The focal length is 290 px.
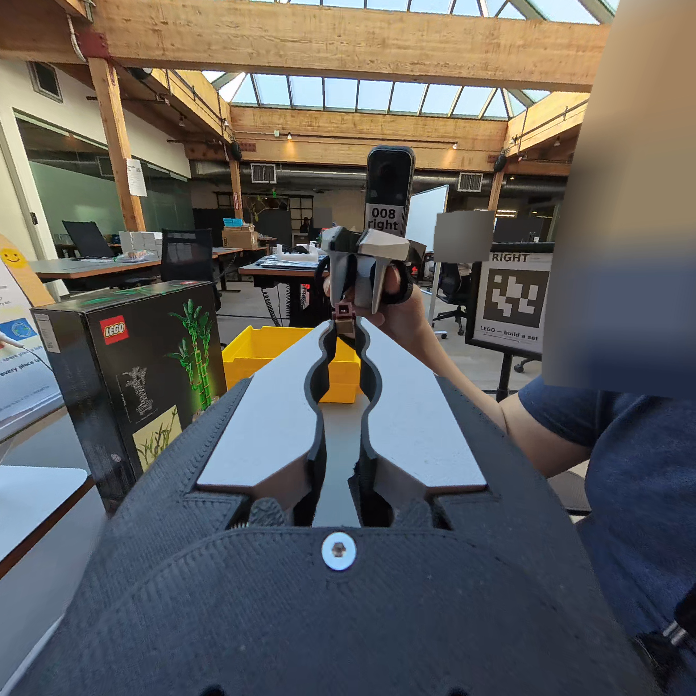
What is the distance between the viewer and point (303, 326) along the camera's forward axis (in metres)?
2.097

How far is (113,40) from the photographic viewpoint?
3362 mm

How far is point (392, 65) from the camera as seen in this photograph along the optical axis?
353.5 cm

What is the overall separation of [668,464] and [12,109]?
6447mm

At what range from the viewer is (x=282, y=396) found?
0.289 ft

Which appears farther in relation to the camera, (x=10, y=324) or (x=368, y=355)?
(x=10, y=324)

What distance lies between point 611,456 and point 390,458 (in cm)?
34.6

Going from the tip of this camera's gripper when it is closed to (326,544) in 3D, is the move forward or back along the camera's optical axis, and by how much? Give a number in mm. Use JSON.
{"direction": "back", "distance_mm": 101}

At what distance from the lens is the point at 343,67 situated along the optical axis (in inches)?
138.97

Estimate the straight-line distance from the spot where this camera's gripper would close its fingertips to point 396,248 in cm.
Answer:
7.9

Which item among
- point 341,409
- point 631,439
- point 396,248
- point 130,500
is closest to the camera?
point 130,500

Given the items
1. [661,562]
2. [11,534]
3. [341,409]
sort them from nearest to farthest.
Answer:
[661,562] < [11,534] < [341,409]

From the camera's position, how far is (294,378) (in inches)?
3.75

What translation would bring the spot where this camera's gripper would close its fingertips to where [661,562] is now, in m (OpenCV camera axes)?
(0.253, 0.187, 0.083)

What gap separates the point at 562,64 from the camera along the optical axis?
3.601 metres

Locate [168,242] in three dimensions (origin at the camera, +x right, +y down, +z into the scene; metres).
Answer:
(-1.486, -0.873, 2.411)

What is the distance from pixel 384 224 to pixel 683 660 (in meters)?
0.413

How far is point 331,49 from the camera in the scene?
345.8 centimetres

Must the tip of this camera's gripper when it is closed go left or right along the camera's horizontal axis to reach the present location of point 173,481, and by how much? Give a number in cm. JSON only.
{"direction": "left", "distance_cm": 3.8}

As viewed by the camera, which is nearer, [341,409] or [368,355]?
[368,355]

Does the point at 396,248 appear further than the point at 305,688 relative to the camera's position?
Yes

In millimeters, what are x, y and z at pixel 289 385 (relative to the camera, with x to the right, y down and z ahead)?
(-18, 12, 92)

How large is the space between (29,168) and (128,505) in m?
6.115

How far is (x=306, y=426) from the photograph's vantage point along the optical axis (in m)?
0.079

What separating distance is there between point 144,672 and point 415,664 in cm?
3.6

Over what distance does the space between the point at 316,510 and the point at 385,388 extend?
0.356m

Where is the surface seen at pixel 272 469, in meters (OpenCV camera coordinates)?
(-0.017, 0.028, 0.067)
